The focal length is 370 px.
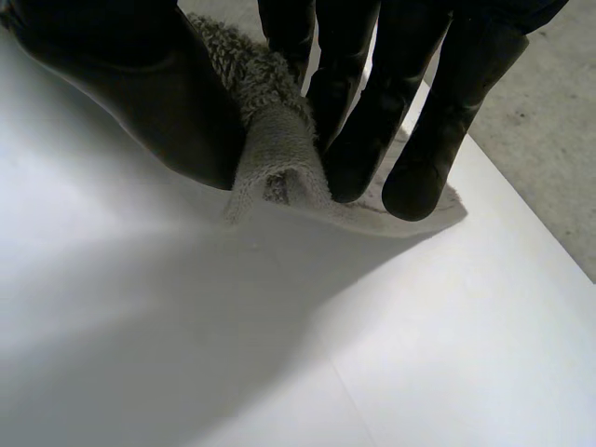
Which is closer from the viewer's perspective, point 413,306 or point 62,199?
point 62,199

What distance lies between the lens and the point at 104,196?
0.538ft

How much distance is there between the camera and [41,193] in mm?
150

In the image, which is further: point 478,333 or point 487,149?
point 487,149

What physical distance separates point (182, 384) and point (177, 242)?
0.205 ft

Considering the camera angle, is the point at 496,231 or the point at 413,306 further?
the point at 496,231

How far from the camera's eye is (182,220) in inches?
7.13

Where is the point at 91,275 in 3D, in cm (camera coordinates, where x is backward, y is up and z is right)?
(-14.3, -2.2, -8.0)

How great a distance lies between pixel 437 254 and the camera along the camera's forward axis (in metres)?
0.30

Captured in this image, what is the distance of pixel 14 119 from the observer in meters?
0.16

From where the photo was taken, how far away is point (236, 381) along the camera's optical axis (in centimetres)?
15.1

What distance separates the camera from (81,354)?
127mm

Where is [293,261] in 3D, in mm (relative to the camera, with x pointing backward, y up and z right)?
(-208, -23, 0)

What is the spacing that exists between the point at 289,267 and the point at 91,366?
0.10 meters

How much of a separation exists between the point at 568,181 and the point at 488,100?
0.18 m

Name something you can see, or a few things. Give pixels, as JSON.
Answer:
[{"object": "towel", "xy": [276, 149]}]

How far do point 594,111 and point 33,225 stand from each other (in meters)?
0.67

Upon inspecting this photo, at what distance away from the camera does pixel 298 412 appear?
0.16m
